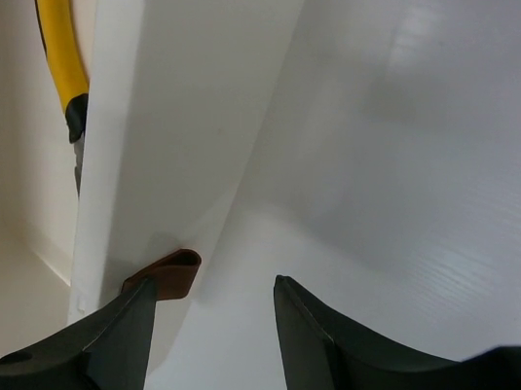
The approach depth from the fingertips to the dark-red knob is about 0.6 cm.
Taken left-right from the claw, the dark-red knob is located 2.0 cm to the left.
